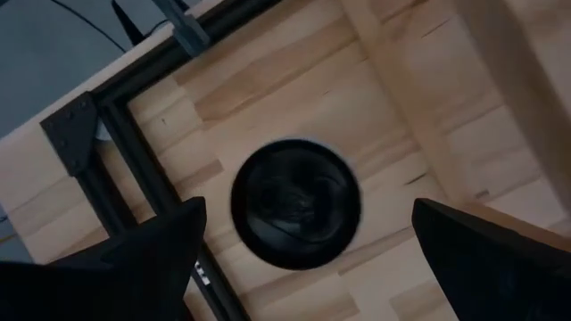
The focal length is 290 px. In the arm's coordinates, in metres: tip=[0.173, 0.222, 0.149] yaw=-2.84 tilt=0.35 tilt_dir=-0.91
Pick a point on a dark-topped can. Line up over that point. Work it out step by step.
Dark-topped can: pixel (296, 204)
Going straight down, the gripper lands at: (315, 208)
Gap right in the picture ~ -0.008 m
Gap up in the picture ~ 0.001 m
Picture right, in the arm's axes = (cos(yaw), sin(yaw)) = (cos(-2.84), sin(-2.84)) = (-0.955, -0.297)
Picture up, in the arm's axes = (-sin(yaw), cos(yaw)) = (0.297, -0.955)
Move = gap right * picture right + gap up * picture up = -0.008 * (-0.955, -0.297) + 0.001 * (0.297, -0.955) = (0.008, 0.001) m
Target = tip + move = (0.173, 0.222) + (0.008, 0.001) = (0.181, 0.223) m
Length of the move = sqrt(0.008**2 + 0.001**2) = 0.008 m
Lined up before the move (within 0.02 m)? 0.008 < 0.02, so yes
